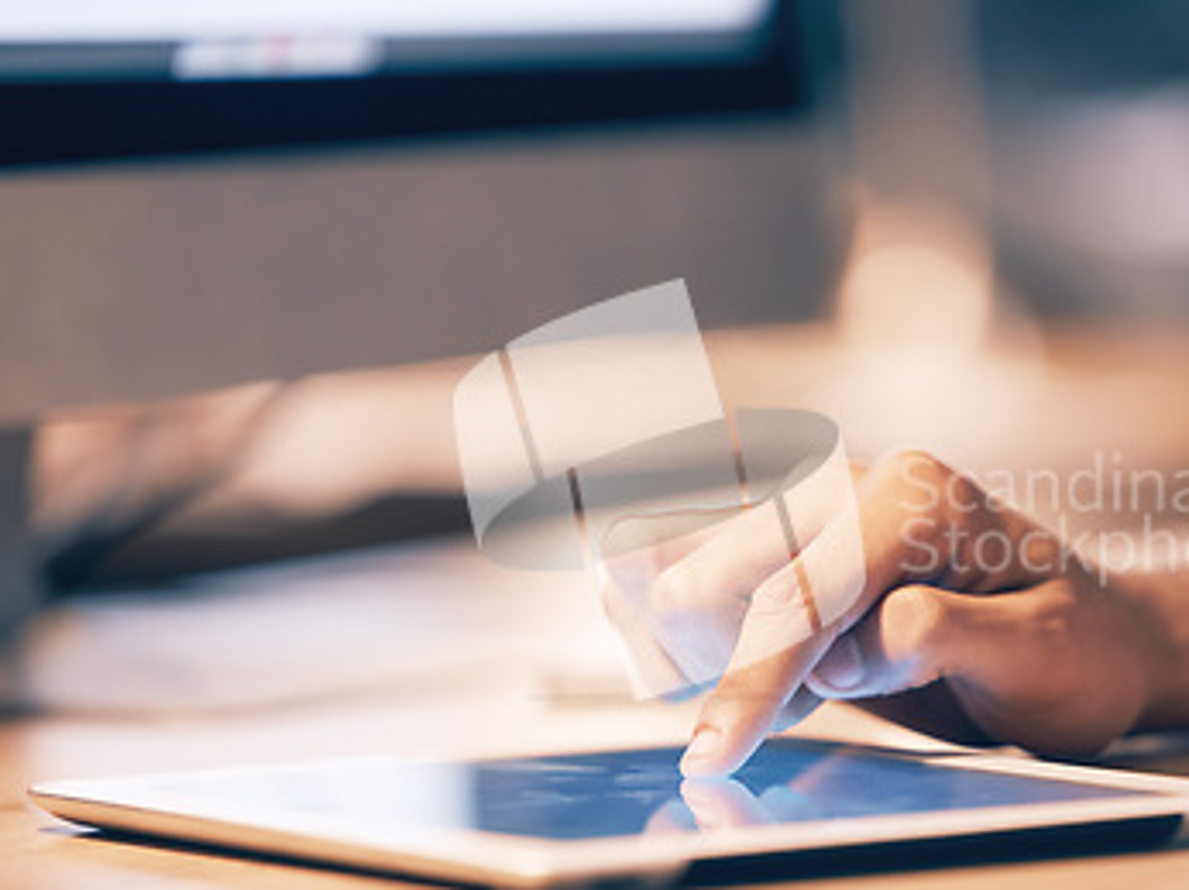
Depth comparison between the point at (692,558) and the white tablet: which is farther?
point at (692,558)
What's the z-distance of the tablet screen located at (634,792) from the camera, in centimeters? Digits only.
66.0
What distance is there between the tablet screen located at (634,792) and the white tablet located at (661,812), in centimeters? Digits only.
3.5
